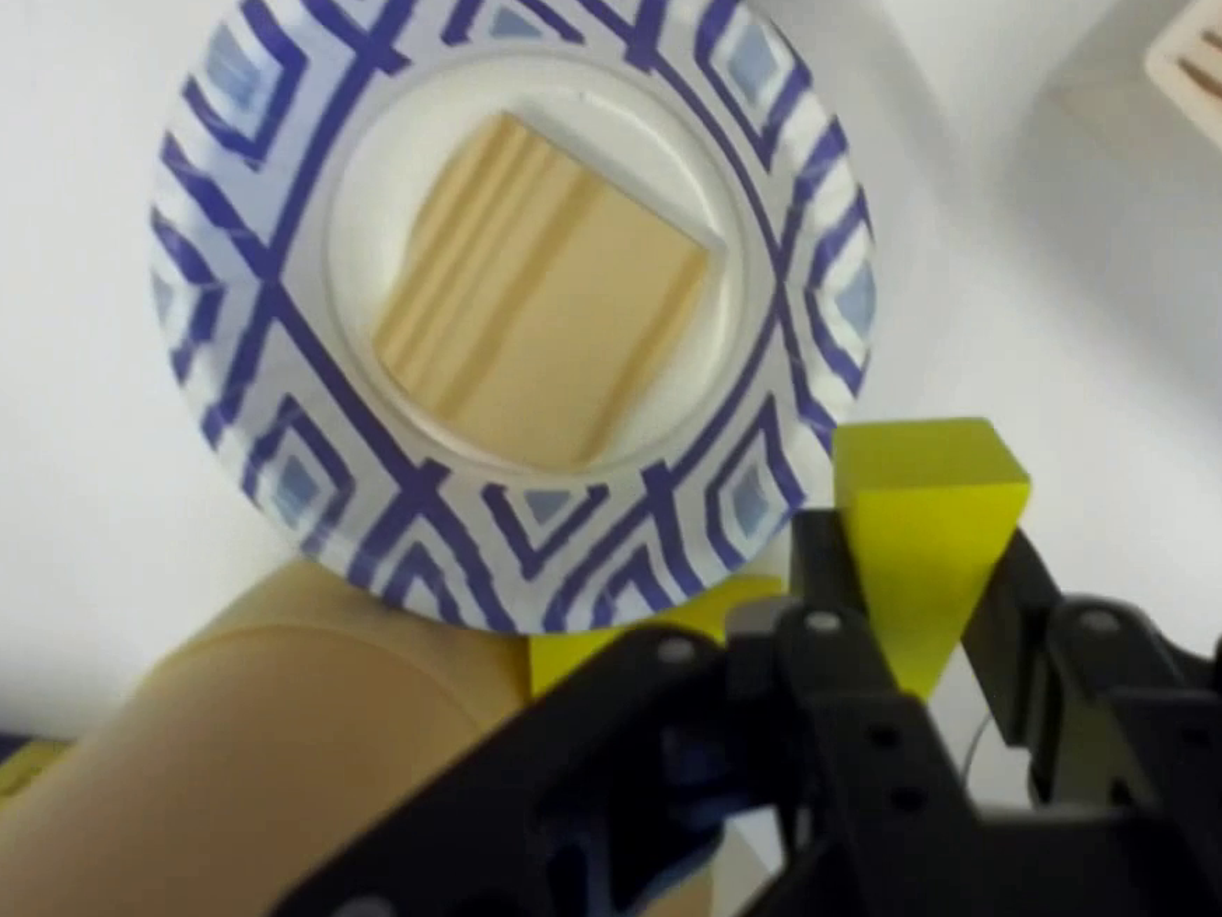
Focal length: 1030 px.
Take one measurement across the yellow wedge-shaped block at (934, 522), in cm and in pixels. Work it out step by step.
Real size ≈ 4.0 cm
Edges: (928, 422), (943, 671)
Size in pixels = √((943 - 928)² + (671 - 422)²) = 249 px
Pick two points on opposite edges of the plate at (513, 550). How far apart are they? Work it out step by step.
Real size ≈ 14.7 cm
Edges: (154, 296), (875, 296)
Size in pixels = 875 - 154 = 721 px
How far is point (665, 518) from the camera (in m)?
0.229
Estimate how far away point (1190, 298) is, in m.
0.242
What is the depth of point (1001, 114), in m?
0.232
